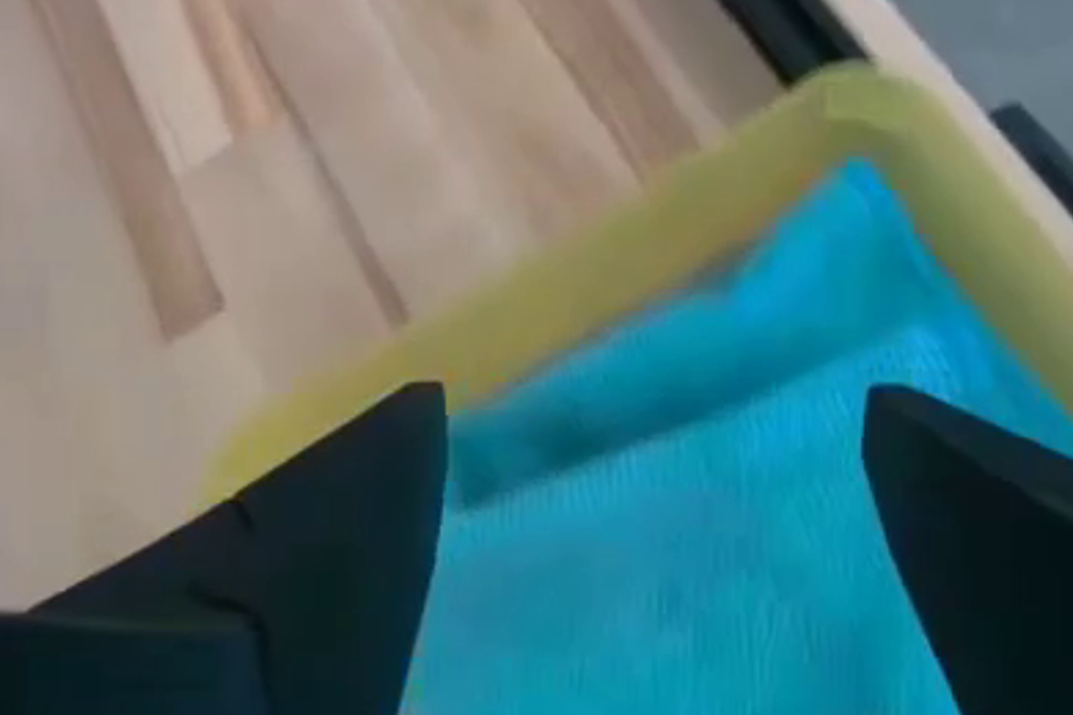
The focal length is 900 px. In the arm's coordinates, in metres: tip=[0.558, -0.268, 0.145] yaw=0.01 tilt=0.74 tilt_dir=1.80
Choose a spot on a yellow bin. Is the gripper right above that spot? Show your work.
Yellow bin: at (1030, 270)
Spot straight below the gripper: (726, 497)
Offset right in the image ≈ 0.066 m
Offset up in the image ≈ 0.045 m
Image right, in the arm's axes = (cos(yaw), sin(yaw)) = (cos(0.01), sin(0.01)) = (1.000, 0.010)
Image up, in the arm's axes = (-sin(yaw), cos(yaw)) = (-0.010, 1.000)
Move = offset right * image right + offset up * image up = 0.066 * (1.000, 0.010) + 0.045 * (-0.010, 1.000) = (0.066, 0.046) m
Goal = tip + move = (0.558, -0.268) + (0.066, 0.046) = (0.624, -0.222) m
Length of the move = sqrt(0.066^2 + 0.046^2) = 0.080 m
Lined up (within 0.02 m)? 0.080 >= 0.02, so no
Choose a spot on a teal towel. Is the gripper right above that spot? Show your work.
Teal towel: at (669, 625)
Spot straight below the gripper: (726, 497)
Offset right in the image ≈ -0.012 m
Offset up in the image ≈ -0.025 m
Image right, in the arm's axes = (cos(yaw), sin(yaw)) = (cos(0.01), sin(0.01)) = (1.000, 0.010)
Image up, in the arm's axes = (-sin(yaw), cos(yaw)) = (-0.010, 1.000)
Move = offset right * image right + offset up * image up = -0.012 * (1.000, 0.010) + (-0.025) * (-0.010, 1.000) = (-0.012, -0.025) m
Goal = tip + move = (0.558, -0.268) + (-0.012, -0.025) = (0.546, -0.293) m
Length of the move = sqrt((-0.012)^2 + (-0.025)^2) = 0.028 m
Lined up (within 0.02 m)? 0.028 >= 0.02, so no
